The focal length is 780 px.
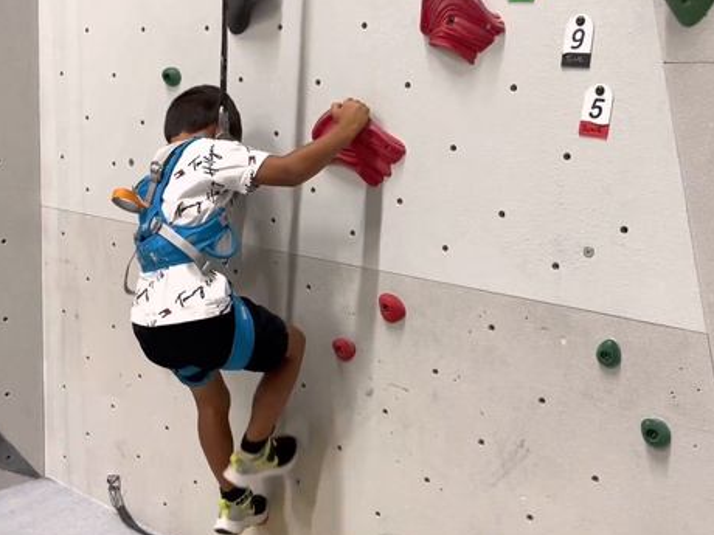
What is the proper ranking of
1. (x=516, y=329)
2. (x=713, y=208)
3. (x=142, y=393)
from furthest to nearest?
1. (x=142, y=393)
2. (x=516, y=329)
3. (x=713, y=208)

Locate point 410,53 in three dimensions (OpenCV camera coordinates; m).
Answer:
(0.08, -0.34, 1.25)

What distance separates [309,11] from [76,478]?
133cm

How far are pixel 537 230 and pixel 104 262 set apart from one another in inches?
41.4

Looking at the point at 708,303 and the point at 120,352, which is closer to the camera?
the point at 708,303

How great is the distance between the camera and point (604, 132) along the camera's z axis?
1.10 metres

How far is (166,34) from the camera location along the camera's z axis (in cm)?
156

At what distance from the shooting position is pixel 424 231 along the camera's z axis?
1287 millimetres

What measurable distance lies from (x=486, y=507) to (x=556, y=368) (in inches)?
10.7

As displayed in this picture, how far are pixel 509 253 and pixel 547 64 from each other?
11.1 inches

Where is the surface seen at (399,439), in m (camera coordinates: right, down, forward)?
(0.07, 0.30, 1.37)

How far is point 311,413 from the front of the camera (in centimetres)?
149

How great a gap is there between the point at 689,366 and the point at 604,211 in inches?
9.4

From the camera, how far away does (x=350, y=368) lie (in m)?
1.42

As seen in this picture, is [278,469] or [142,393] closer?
[278,469]

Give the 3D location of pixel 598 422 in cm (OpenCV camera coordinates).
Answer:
(35, 23, 116)

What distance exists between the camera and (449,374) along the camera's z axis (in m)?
1.30

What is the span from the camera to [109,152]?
1726 millimetres

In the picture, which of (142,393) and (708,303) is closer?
(708,303)

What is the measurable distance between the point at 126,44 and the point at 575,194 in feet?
3.32

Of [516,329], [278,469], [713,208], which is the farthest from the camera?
[278,469]

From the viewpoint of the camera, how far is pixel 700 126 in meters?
1.03

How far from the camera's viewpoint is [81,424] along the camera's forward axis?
1.94 m
